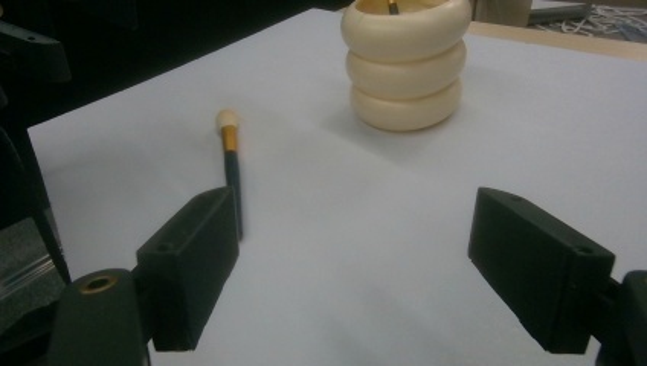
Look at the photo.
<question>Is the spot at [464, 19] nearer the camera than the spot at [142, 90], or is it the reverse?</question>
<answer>the spot at [464, 19]</answer>
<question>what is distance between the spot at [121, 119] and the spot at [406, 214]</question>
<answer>approximately 14.5 inches</answer>
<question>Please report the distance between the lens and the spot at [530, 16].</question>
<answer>approximately 72.0 inches</answer>
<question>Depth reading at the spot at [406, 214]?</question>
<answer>approximately 9.0 inches</answer>
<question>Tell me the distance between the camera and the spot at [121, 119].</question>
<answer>approximately 16.0 inches</answer>
